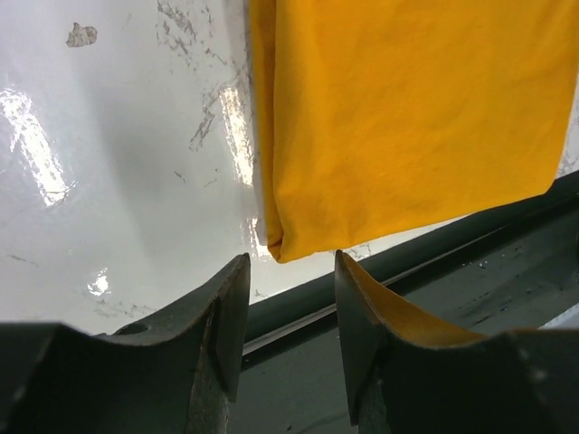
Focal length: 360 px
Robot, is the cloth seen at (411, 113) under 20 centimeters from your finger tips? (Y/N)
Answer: Y
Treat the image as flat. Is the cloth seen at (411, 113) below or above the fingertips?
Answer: above
